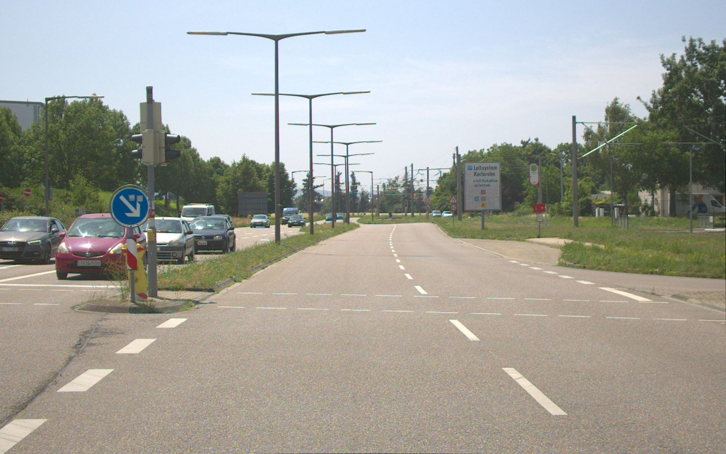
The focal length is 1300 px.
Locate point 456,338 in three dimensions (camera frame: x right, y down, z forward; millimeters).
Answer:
(1180, 1408, 15853)

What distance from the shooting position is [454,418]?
31.7 feet

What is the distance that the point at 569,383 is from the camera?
38.5ft

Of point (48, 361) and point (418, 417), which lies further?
point (48, 361)

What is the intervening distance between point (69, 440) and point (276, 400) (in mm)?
2217

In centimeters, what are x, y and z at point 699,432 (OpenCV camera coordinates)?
(242, 149, 926)

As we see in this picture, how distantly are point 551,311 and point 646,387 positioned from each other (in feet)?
30.3

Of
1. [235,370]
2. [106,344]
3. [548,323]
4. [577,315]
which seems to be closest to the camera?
[235,370]

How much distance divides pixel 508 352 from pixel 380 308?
671cm

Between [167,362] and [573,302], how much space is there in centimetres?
1094

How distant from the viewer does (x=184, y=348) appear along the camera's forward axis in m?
14.4

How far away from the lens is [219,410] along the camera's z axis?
10037 mm

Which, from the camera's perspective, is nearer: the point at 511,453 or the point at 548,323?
the point at 511,453

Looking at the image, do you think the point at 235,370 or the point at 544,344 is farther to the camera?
the point at 544,344

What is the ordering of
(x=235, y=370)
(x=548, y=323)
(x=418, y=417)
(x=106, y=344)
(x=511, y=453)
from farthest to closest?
(x=548, y=323) > (x=106, y=344) > (x=235, y=370) > (x=418, y=417) > (x=511, y=453)

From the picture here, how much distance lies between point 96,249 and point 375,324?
1345 cm

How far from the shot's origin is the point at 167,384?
451 inches

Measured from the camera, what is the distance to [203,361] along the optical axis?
1319 centimetres

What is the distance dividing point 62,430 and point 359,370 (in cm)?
398

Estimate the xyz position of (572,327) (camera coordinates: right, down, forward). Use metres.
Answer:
(2.87, 1.41, 17.55)

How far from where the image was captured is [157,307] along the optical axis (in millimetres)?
19999

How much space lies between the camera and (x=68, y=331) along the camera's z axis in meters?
16.4

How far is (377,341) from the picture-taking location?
50.3ft
